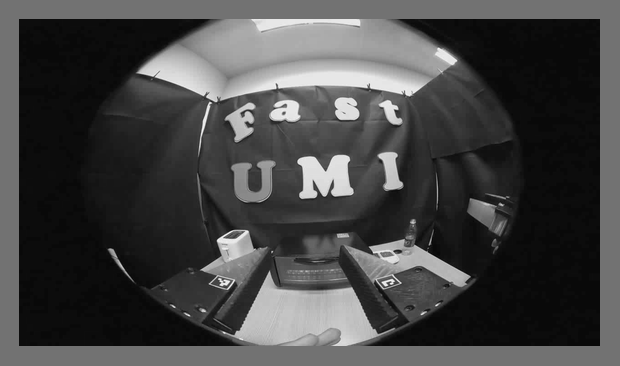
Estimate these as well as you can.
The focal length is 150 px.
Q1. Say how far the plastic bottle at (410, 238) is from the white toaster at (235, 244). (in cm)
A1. 76.2 cm.

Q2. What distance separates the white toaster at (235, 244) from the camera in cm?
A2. 52.5 cm.

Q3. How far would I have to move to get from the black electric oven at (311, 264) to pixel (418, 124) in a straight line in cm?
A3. 129.0 cm.

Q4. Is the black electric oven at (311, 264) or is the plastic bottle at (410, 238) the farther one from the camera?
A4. The plastic bottle.

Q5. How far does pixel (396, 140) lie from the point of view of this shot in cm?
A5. 82.4 cm.

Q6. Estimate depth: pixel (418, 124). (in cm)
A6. 81.3 cm.

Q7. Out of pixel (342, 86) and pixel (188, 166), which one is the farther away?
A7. Pixel (342, 86).

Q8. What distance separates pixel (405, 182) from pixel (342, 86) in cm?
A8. 93.9 cm.

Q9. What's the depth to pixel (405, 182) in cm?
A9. 81.0 cm.

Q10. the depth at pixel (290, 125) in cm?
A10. 84.0 cm.

